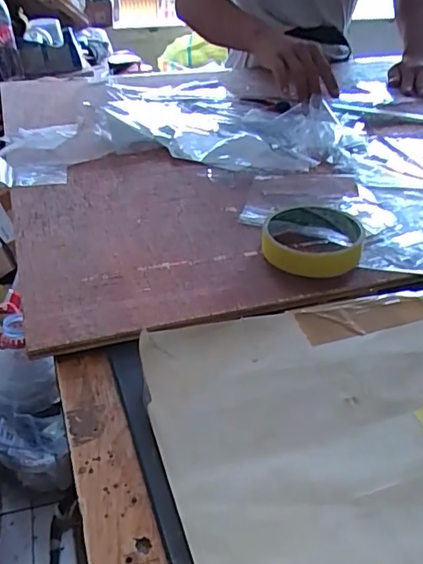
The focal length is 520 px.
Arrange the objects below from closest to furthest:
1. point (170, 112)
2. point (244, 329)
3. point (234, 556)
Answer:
point (234, 556) < point (244, 329) < point (170, 112)

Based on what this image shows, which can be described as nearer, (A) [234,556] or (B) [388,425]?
(A) [234,556]

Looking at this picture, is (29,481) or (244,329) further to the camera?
(29,481)

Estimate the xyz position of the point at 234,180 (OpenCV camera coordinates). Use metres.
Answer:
(0.025, -0.113, 0.574)

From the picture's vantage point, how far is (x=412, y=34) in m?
0.979

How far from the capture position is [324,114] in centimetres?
66.3

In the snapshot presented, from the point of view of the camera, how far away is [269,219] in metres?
0.447

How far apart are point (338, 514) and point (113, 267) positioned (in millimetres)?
249

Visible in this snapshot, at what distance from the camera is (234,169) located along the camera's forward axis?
59.8 centimetres

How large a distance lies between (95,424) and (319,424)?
13.1cm

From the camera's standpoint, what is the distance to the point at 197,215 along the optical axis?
0.496m

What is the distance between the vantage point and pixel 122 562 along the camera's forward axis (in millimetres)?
238

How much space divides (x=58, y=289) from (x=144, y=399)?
128 mm

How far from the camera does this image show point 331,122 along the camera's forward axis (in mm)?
670

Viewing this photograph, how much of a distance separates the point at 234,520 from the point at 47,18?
1.434 metres

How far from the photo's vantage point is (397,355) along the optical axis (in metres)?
0.348

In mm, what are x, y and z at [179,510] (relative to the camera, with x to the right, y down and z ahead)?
(-16, 114, 256)

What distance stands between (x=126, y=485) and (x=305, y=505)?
9.3 cm

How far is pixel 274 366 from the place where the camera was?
0.332 metres

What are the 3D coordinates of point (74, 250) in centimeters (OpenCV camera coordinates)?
(-11.7, -2.7, 43.8)

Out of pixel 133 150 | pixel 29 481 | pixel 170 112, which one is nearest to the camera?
pixel 133 150

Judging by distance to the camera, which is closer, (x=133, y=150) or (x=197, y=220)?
(x=197, y=220)

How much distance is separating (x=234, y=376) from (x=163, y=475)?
0.078 meters
